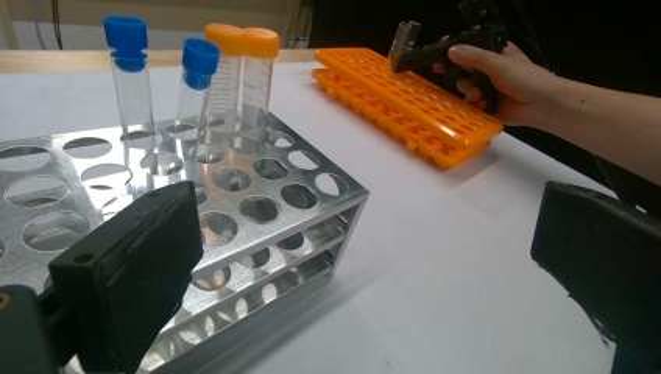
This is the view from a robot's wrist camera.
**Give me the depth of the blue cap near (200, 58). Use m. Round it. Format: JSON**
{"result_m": 0.15}

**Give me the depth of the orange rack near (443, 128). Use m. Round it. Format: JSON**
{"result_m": 0.37}

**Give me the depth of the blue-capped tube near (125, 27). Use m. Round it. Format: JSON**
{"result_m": 0.14}

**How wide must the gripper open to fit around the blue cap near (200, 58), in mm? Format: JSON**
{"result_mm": 15}

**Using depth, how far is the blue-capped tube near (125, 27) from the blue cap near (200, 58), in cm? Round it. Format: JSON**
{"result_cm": 3}

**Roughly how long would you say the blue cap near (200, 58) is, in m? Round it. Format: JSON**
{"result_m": 0.02}

